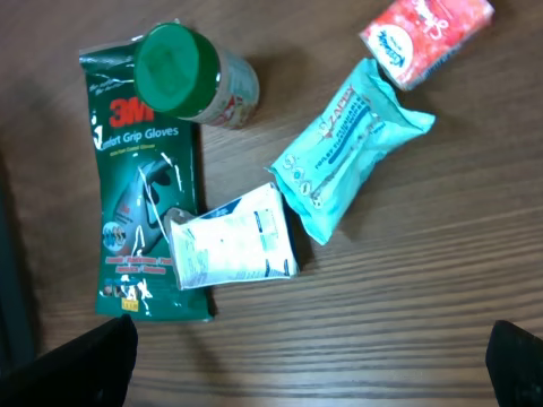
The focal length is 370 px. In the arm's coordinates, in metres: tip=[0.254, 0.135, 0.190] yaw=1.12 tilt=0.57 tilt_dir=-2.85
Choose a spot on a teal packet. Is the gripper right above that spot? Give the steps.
Teal packet: at (322, 167)
Going straight down, the gripper lands at: (418, 243)
Offset right in the image ≈ -0.065 m
Offset up in the image ≈ 0.058 m
Image right, in the arm's axes = (cos(yaw), sin(yaw)) = (cos(1.12), sin(1.12)) = (0.436, 0.900)
Image up, in the arm's axes = (-sin(yaw), cos(yaw)) = (-0.900, 0.436)
Move = offset right × image right + offset up × image up = -0.065 × (0.436, 0.900) + 0.058 × (-0.900, 0.436) = (-0.081, -0.033) m
Goal = tip + move = (0.254, 0.135) + (-0.081, -0.033) = (0.173, 0.102) m
Length of the move = √((-0.081)² + (-0.033)²) = 0.087 m
Lined up (within 0.02 m)? 0.087 ≥ 0.02, so no
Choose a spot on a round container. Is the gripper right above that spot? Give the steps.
Round container: at (197, 84)
Going straight down, the gripper lands at: (418, 243)
Offset right in the image ≈ -0.143 m
Offset up in the image ≈ 0.116 m
Image right, in the arm's axes = (cos(yaw), sin(yaw)) = (cos(1.12), sin(1.12)) = (0.436, 0.900)
Image up, in the arm's axes = (-sin(yaw), cos(yaw)) = (-0.900, 0.436)
Move = offset right × image right + offset up × image up = -0.143 × (0.436, 0.900) + 0.116 × (-0.900, 0.436) = (-0.167, -0.078) m
Goal = tip + move = (0.254, 0.135) + (-0.167, -0.078) = (0.087, 0.057) m
Length of the move = √((-0.167)² + (-0.078)²) = 0.184 m
Lined up (within 0.02 m)? 0.184 ≥ 0.02, so no
